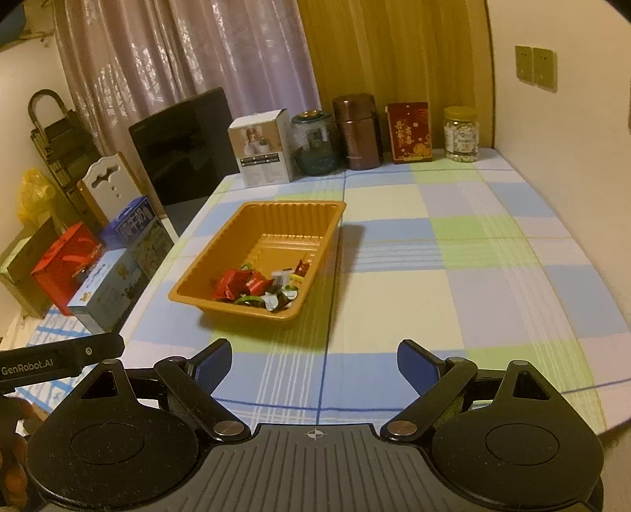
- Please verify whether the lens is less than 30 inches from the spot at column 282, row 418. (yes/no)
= Yes.
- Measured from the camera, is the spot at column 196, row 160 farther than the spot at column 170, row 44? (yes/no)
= No.
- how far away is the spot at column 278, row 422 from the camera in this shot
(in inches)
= 11.9
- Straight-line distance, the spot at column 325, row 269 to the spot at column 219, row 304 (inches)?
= 7.2
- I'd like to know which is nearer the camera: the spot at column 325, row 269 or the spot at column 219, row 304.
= spot at column 219, row 304
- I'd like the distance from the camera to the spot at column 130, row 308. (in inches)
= 33.8
